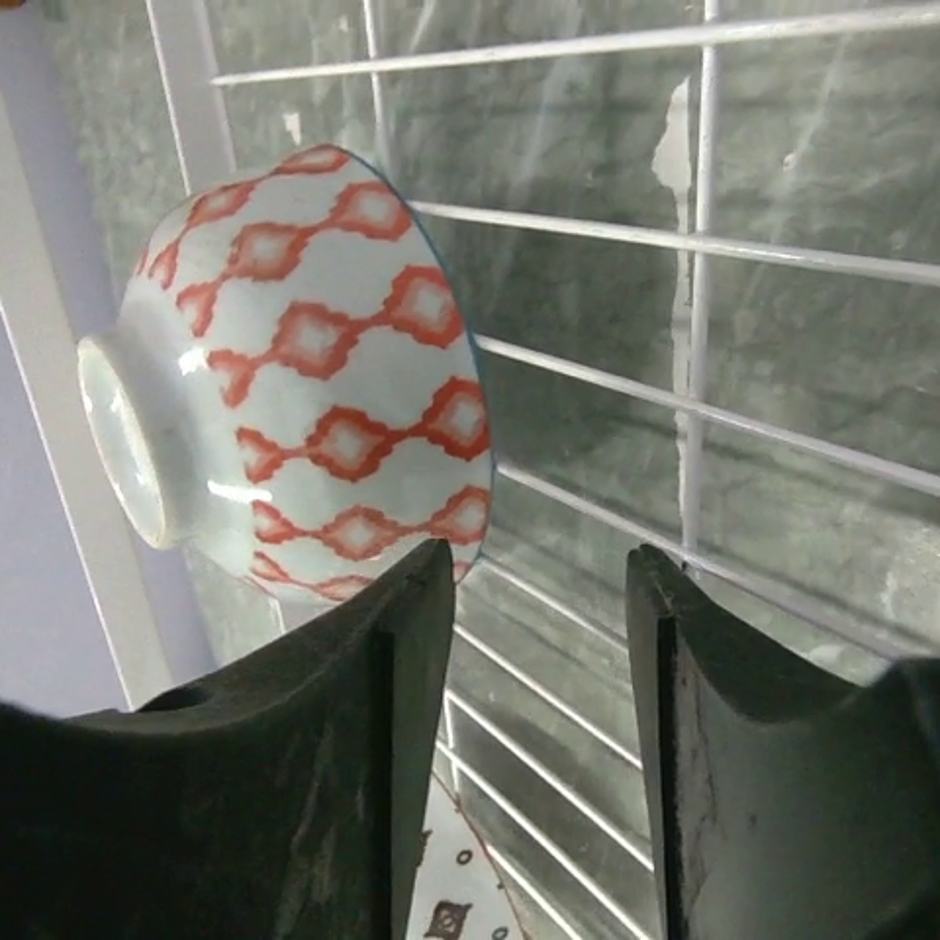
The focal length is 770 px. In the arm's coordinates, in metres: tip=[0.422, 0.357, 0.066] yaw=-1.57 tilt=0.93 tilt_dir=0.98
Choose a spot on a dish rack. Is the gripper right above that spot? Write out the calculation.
Dish rack: at (582, 876)
Going straight down, the gripper lands at: (719, 477)
Gap right in the image ≈ -0.045 m
Gap up in the image ≈ -0.181 m
Image right, in the arm's axes = (cos(yaw), sin(yaw)) = (cos(-1.57), sin(-1.57)) = (0.001, -1.000)
Image up, in the arm's axes = (-sin(yaw), cos(yaw)) = (1.000, 0.001)
Move = gap right · image right + gap up · image up = -0.045 · (0.001, -1.000) + (-0.181) · (1.000, 0.001) = (-0.181, 0.045) m
Goal = tip + move = (0.422, 0.357) + (-0.181, 0.045) = (0.241, 0.402) m
Length of the move = √((-0.181)² + 0.045²) = 0.187 m
Lined up (within 0.02 m)? 0.187 ≥ 0.02, so no
